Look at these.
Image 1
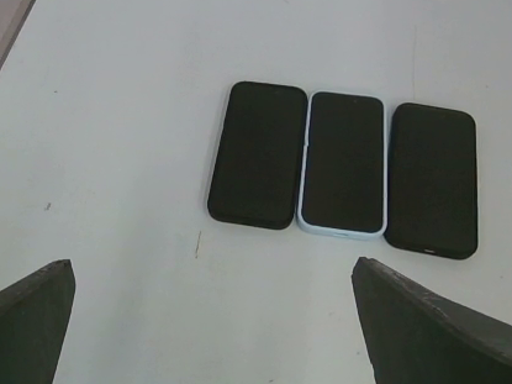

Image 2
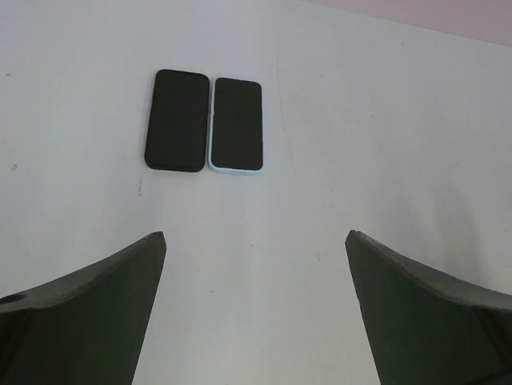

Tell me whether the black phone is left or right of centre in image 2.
Left
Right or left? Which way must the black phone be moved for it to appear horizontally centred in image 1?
Left
